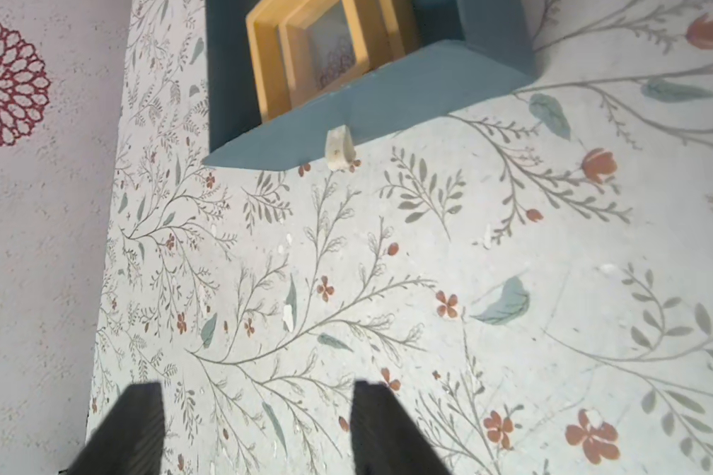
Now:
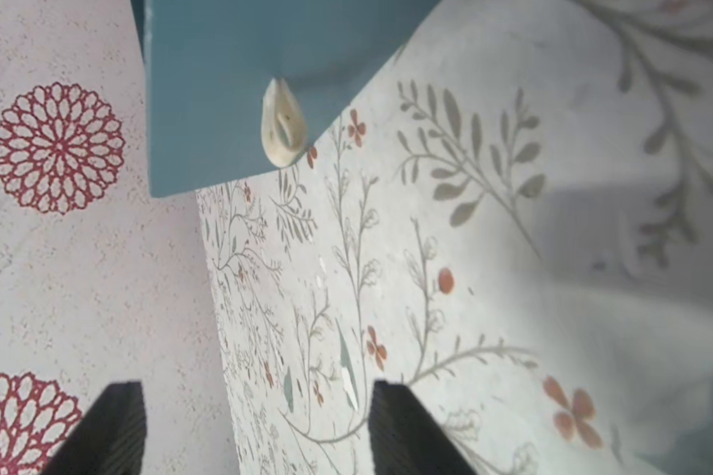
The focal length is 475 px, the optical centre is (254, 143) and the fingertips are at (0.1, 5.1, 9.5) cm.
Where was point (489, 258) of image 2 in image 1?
[423, 238]
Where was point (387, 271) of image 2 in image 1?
[350, 243]
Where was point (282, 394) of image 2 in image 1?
[197, 335]
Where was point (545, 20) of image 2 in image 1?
[479, 146]
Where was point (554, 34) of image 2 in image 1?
[481, 152]
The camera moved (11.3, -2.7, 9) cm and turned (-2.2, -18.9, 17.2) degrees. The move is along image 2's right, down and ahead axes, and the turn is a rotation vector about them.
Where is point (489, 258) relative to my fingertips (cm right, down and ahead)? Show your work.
In image 1: (423, 238)
Lens distortion: small
With the camera's turn undone = (423, 238) rotated by (2.2, 18.9, -17.2) degrees = (652, 145)
Disparity in x = 652 − 489 = 163 px
Pixels from centre = 652 − 254 = 398 px
Depth = (focal length × move right − pixels from centre × move ahead) ÷ disparity = (475 × 11.3 − 398 × 9) ÷ 163 = (5367.5 − 3582) ÷ 163 = 1785.5 ÷ 163 = 11.0 cm
Right of the camera ≈ 5.5 cm
Down from the camera ≈ 2.5 cm
From the fingertips = (right, down, depth) − fingertips = (5.5, 2.5, 11.0) − (0.1, 5.1, 9.5) = (5.4, -2.6, 1.5) cm
Would closing now pinch that exact spot? no
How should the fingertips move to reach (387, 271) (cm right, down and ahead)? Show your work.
In image 1: (350, 243)
Lens distortion: small
With the camera's turn undone = (350, 243) rotated by (2.2, 18.9, -17.2) degrees = (556, 174)
Disparity in x = 556 − 387 = 169 px
Pixels from centre = 556 − 254 = 302 px
Depth = (focal length × move right − pixels from centre × move ahead) ÷ disparity = (475 × 11.3 − 302 × 9) ÷ 169 = (5367.5 − 2718) ÷ 169 = 2649.5 ÷ 169 = 15.7 cm
Right of the camera ≈ 4.4 cm
Down from the camera ≈ 4.0 cm
From the fingertips = (right, down, depth) − fingertips = (4.4, 4.0, 15.7) − (0.1, 5.1, 9.5) = (4.3, -1.1, 6.2) cm
Would closing now pinch that exact spot? no
